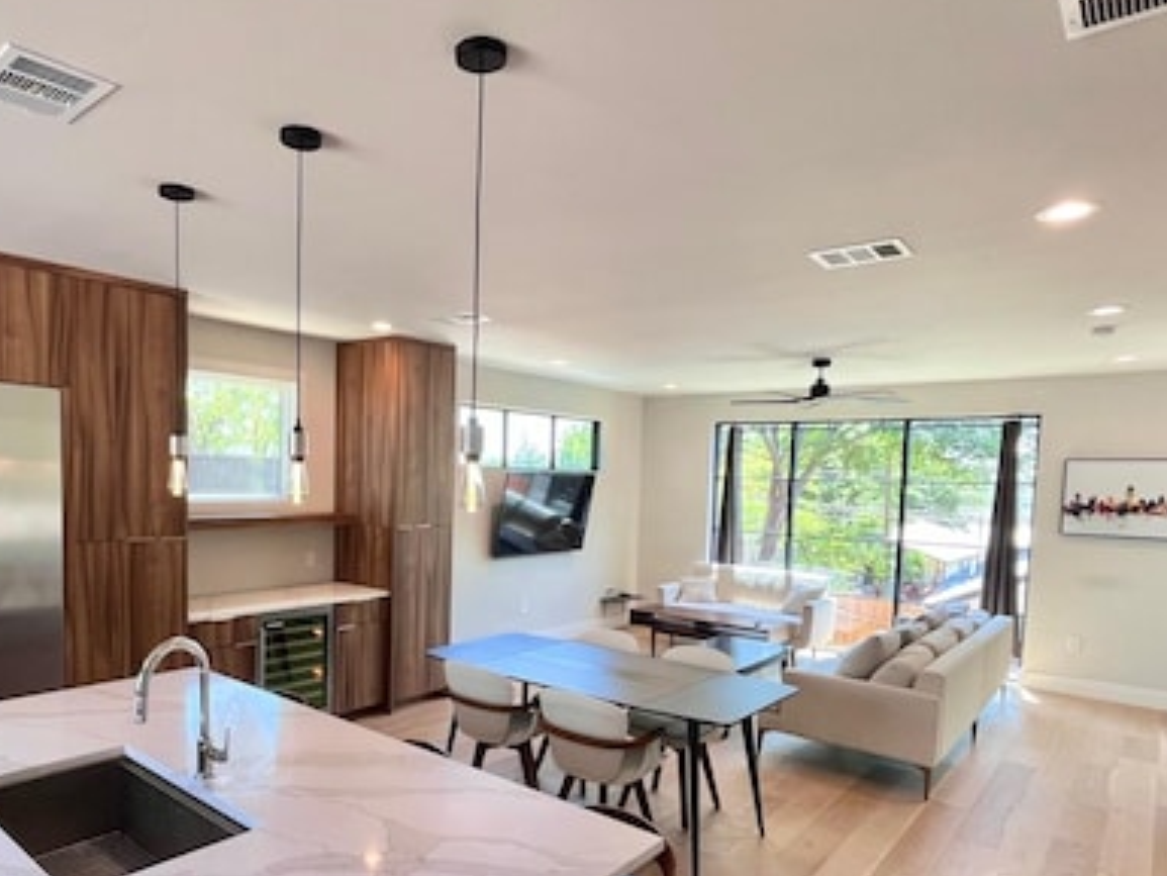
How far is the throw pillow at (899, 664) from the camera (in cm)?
454.7
